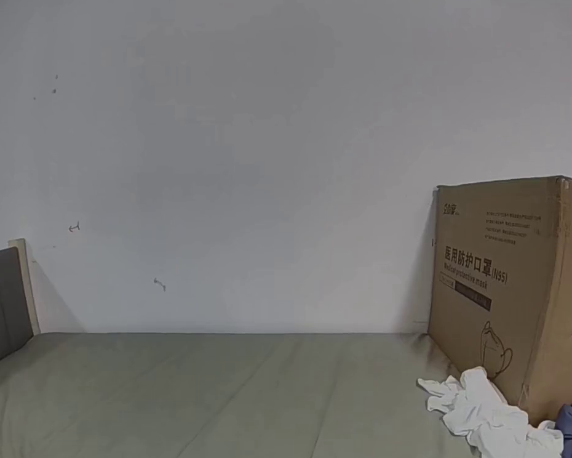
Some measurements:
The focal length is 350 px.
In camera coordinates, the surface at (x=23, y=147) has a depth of 115.5 centimetres.
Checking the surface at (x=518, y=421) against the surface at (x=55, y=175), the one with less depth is the surface at (x=518, y=421).
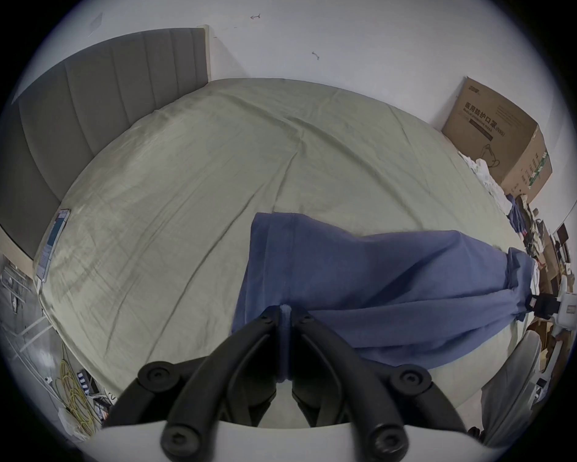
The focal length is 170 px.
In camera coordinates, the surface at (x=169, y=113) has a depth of 35.3 centimetres.
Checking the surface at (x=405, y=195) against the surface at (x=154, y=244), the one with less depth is the surface at (x=154, y=244).
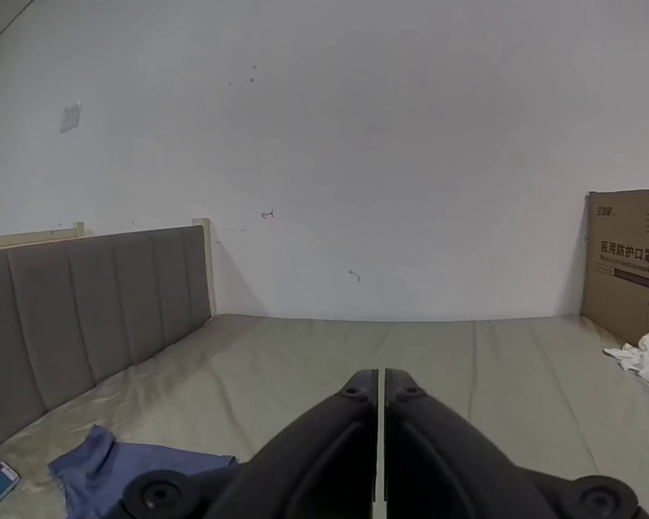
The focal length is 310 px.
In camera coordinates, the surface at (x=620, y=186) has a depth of 84.9 centimetres.
